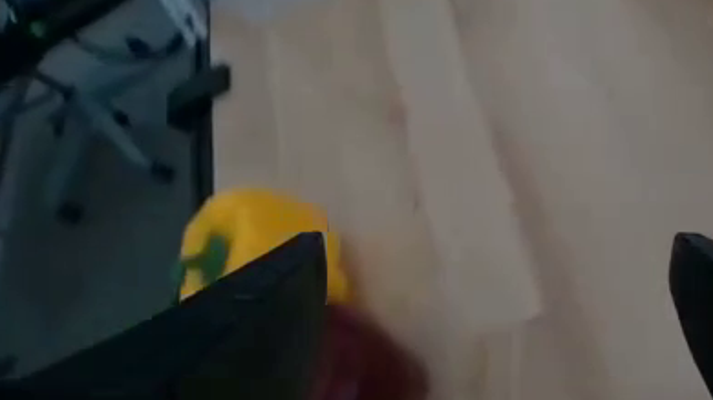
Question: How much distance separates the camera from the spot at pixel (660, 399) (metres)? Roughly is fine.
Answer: ~0.23 metres.

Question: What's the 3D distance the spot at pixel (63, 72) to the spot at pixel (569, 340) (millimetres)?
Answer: ~2308 millimetres.

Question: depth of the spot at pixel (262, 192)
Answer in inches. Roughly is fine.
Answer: ~12 inches.

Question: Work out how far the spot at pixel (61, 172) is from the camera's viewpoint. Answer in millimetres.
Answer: ~2180 millimetres.

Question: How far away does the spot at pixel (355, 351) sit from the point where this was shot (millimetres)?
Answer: ~238 millimetres.

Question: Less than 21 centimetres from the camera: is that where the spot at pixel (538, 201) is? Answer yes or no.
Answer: No.

